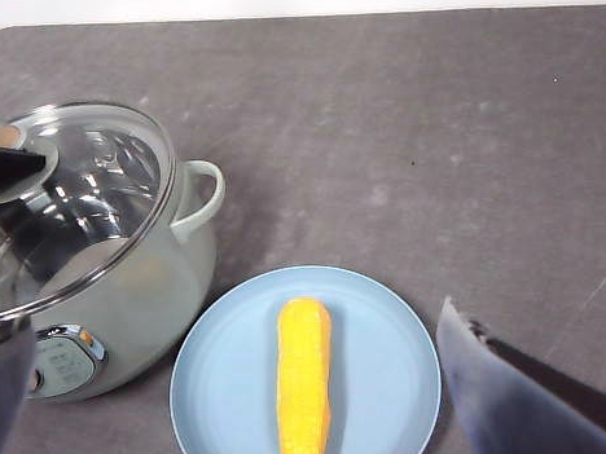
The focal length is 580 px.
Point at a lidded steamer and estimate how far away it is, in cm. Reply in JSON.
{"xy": [143, 298], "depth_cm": 42.9}
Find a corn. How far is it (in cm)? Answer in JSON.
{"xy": [303, 386], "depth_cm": 41.1}
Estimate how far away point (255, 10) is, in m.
0.846
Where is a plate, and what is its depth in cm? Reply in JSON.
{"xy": [387, 427], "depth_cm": 41.1}
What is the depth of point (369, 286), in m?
0.473
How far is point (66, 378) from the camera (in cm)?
42.4
